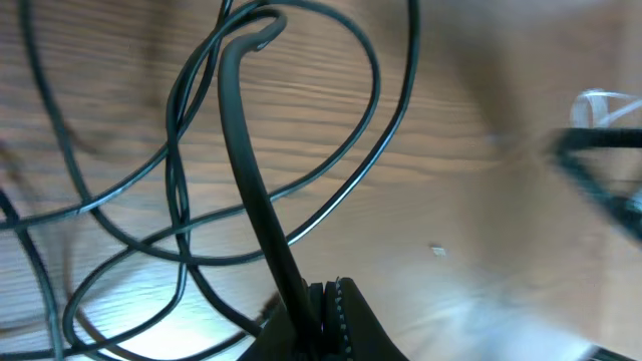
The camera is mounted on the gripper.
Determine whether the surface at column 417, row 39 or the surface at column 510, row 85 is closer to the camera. the surface at column 417, row 39
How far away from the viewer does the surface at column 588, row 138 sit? approx. 17.8 centimetres
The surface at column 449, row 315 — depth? approx. 41.4 centimetres
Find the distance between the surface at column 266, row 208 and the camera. approx. 6.7 centimetres
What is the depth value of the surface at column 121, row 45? approx. 19.3 centimetres
